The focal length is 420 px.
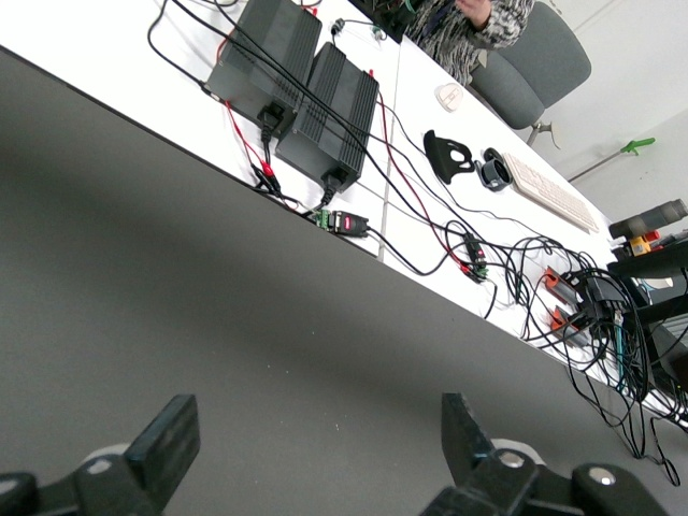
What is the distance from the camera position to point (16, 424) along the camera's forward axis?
1.011 ft

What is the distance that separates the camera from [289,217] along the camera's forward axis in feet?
1.805

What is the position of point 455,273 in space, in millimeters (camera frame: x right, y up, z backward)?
(193, -20, -747)

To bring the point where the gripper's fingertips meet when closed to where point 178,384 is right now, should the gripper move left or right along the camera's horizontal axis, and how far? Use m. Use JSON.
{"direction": "left", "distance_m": 0.147}

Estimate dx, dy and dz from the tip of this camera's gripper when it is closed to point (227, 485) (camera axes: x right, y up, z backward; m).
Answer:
(-0.100, -0.141, -0.213)

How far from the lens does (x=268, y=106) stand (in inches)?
22.23

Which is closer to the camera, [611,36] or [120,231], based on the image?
[120,231]

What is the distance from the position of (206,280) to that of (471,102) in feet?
3.044

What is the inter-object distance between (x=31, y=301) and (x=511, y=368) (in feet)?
2.238

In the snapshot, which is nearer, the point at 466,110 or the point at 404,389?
the point at 404,389

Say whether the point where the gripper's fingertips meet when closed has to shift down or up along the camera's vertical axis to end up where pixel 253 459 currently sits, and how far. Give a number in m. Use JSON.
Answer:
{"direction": "down", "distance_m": 0.128}

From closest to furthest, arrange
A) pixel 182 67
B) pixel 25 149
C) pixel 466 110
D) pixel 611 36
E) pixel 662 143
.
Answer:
pixel 25 149
pixel 182 67
pixel 466 110
pixel 611 36
pixel 662 143

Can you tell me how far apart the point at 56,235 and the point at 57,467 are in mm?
194

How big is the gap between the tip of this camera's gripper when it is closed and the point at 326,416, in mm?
323

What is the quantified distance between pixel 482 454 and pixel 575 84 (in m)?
2.178

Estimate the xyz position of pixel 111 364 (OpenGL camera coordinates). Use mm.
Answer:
(-206, -89, -360)

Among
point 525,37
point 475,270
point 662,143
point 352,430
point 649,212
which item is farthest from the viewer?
point 662,143

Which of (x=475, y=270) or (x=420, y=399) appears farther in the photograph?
(x=475, y=270)

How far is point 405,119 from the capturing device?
85.4cm

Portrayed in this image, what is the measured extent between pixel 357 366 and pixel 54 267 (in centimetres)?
33.8

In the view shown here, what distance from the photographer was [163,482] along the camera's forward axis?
0.401 ft

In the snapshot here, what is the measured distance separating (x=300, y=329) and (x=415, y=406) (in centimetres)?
19.5

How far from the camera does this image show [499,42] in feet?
4.480

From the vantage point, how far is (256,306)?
46.8 cm

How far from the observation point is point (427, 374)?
59.1 centimetres

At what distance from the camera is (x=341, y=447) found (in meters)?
0.463

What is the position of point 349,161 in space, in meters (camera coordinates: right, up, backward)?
(0.003, 0.143, -0.592)
